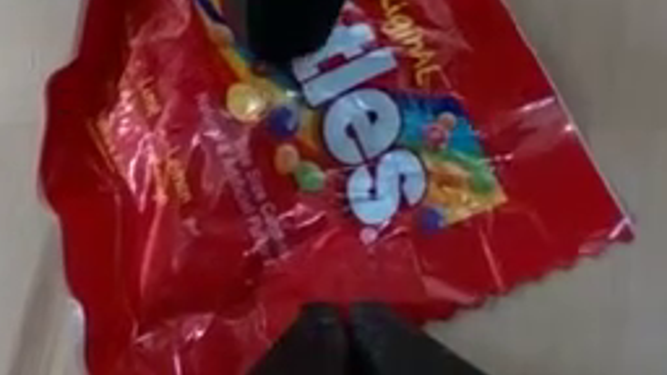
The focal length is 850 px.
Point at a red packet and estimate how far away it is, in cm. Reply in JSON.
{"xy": [373, 173], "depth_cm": 10.3}
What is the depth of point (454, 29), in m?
0.105
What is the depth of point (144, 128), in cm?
11.2
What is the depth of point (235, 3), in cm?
10.3
